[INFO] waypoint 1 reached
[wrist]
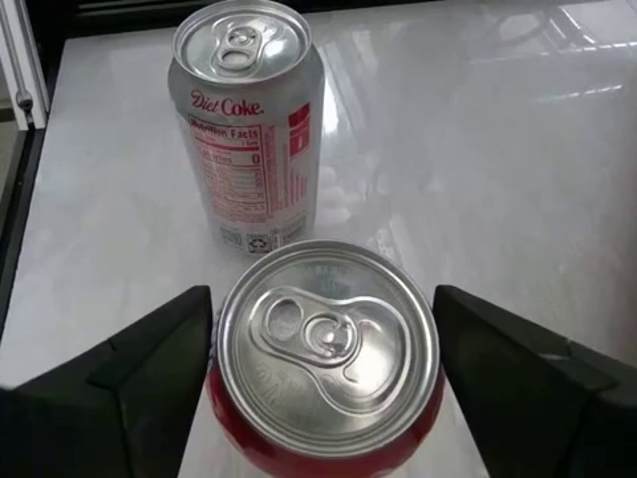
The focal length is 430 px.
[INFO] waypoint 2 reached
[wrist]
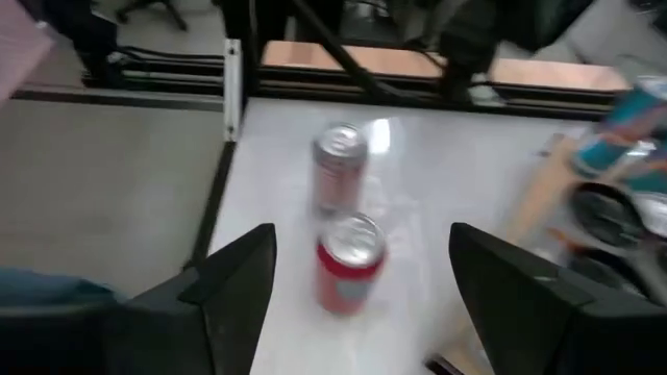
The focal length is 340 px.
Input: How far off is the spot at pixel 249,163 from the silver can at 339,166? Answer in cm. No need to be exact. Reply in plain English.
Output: It's about 20 centimetres.
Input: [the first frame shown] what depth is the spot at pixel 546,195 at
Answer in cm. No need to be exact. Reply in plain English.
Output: About 29 centimetres.
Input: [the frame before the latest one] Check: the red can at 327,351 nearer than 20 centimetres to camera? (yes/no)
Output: Yes
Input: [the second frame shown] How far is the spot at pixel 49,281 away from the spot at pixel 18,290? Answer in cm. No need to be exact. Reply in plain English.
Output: My estimate is 7 centimetres.
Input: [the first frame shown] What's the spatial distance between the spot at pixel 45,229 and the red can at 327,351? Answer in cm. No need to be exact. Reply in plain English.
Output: Looks like 25 centimetres.
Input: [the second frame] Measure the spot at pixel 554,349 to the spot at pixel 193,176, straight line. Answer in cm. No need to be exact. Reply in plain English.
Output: About 153 centimetres.
